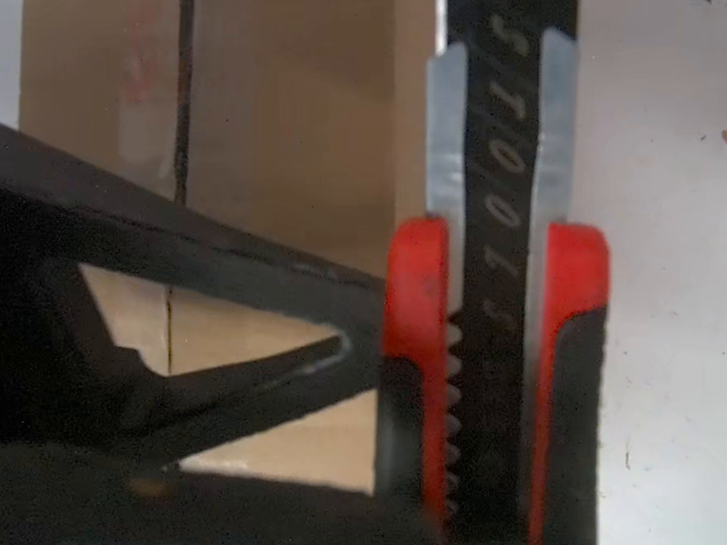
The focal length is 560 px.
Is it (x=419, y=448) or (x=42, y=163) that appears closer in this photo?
(x=419, y=448)

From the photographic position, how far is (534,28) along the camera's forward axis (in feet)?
0.219

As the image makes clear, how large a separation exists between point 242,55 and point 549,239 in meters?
0.135

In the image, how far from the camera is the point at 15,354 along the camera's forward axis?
10.7 centimetres

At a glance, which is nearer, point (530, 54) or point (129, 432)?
point (530, 54)

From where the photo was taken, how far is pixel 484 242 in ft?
0.231

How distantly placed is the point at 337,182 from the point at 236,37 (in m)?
0.051

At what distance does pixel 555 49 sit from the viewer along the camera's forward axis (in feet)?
0.218

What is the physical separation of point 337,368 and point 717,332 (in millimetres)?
239

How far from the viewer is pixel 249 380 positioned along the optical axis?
0.371 ft

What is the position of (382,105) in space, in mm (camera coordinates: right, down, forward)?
(7, -44, 160)

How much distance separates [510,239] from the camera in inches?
2.74

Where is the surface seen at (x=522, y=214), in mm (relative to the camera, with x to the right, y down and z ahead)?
(21, -7, 69)

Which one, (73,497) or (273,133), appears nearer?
(73,497)

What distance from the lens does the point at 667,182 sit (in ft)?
0.885

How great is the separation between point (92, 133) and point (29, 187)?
0.360 feet

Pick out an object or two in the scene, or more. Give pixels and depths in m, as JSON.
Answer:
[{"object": "express box", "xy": [298, 65], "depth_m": 0.169}, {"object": "red-and-black utility knife", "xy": [495, 323], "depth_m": 0.071}]

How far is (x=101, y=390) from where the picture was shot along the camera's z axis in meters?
0.114
